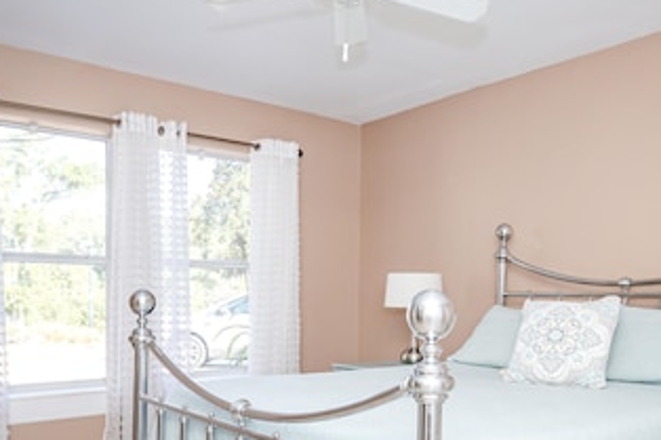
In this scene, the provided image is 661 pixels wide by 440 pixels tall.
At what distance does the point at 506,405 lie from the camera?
207 cm

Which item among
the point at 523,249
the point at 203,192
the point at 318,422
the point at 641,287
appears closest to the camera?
the point at 318,422

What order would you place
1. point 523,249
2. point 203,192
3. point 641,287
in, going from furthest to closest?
point 203,192 → point 523,249 → point 641,287

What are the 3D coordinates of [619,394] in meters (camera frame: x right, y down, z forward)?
(1.06, 0.64, 2.29)

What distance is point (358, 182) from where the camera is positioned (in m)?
5.16

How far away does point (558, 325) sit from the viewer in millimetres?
2749

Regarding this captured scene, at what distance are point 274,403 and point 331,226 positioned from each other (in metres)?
2.83

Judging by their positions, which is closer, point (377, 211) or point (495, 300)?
point (495, 300)

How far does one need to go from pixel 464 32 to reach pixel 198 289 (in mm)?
2273

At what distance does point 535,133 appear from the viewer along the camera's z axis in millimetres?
3831

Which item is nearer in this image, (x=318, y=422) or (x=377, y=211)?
(x=318, y=422)

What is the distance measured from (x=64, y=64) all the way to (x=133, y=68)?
0.36 m

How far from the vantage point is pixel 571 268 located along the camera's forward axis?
3518 millimetres

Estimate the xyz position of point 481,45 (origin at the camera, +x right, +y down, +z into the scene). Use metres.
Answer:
(0.80, -0.90, 3.56)

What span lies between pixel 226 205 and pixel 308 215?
0.61 metres

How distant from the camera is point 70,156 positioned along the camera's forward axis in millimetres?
4088

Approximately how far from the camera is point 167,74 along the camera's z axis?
14.0ft

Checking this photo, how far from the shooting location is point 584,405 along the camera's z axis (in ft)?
6.74

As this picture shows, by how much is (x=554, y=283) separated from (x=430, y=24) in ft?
4.97

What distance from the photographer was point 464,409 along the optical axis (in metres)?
1.99

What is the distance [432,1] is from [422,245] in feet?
7.90

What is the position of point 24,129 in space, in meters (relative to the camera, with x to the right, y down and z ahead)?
(-1.64, -0.47, 3.95)

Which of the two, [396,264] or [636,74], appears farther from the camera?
[396,264]
